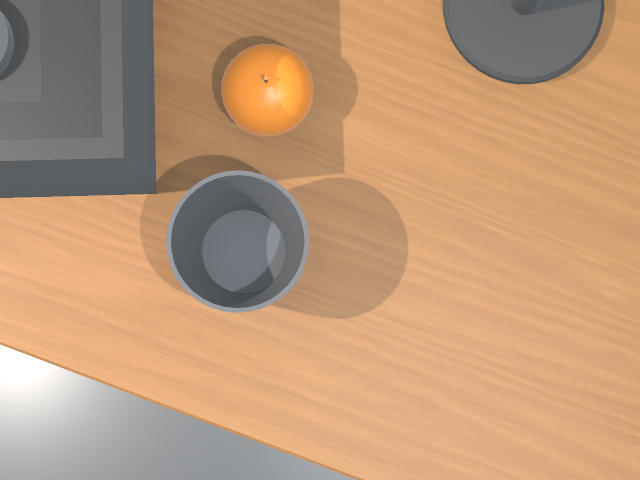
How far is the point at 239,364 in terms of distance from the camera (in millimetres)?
965

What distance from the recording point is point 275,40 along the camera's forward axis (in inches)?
38.82

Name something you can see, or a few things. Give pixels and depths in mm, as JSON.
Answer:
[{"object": "cup", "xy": [237, 241], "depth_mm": 969}]

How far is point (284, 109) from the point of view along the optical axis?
929mm

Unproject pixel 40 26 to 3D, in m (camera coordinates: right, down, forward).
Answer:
(-0.198, -0.151, 0.983)

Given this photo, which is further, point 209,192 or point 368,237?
point 368,237

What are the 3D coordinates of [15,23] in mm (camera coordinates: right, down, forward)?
(-216, -153, 983)

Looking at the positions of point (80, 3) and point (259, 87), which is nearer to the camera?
point (259, 87)

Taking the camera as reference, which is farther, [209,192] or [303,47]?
[303,47]

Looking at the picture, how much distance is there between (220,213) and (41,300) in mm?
139

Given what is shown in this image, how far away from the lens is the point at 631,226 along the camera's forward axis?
976 mm

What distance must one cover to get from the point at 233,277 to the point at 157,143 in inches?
4.31

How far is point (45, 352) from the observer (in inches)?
38.00

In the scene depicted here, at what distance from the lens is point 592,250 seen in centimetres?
97.4

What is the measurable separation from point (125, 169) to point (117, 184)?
2.73 inches

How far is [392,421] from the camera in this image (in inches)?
37.89

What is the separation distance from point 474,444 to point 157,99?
328 mm

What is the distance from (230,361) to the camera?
96.5cm
